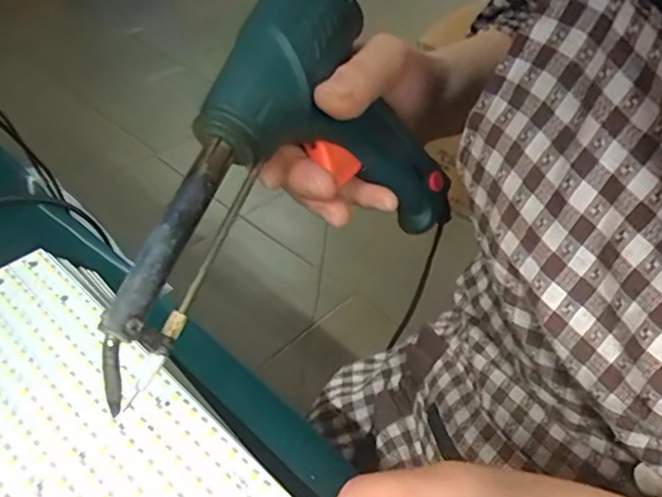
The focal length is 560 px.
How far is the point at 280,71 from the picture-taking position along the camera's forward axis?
226 millimetres

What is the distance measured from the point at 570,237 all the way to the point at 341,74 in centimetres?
11.4

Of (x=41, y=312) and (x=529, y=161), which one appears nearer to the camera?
(x=529, y=161)

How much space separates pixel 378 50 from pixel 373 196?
0.221 ft

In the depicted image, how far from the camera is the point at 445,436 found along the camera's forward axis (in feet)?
1.019

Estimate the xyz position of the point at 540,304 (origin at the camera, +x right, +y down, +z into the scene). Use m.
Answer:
(0.081, 0.022, 0.211)

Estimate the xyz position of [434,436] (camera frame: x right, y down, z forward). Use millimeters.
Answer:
(61, 110, 319)

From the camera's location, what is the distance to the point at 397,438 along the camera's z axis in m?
0.345

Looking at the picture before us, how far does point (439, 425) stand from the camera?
12.49 inches

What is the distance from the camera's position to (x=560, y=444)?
0.269 m

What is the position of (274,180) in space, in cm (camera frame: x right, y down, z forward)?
(-2.4, -3.0, 24.8)

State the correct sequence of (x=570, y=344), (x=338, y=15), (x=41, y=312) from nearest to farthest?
1. (x=570, y=344)
2. (x=338, y=15)
3. (x=41, y=312)

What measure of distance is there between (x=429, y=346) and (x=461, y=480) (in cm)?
18.7

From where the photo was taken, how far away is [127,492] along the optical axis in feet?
0.721

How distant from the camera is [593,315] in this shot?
0.201m

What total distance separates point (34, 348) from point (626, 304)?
0.258 metres

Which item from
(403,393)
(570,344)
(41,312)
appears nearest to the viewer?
(570,344)

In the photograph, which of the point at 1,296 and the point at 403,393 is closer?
the point at 1,296

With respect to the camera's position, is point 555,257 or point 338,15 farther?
point 338,15

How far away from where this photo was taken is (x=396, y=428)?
0.351m

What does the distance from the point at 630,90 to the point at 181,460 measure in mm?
221

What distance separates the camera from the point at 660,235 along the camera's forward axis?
0.601 ft

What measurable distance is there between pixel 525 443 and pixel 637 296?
0.124 meters
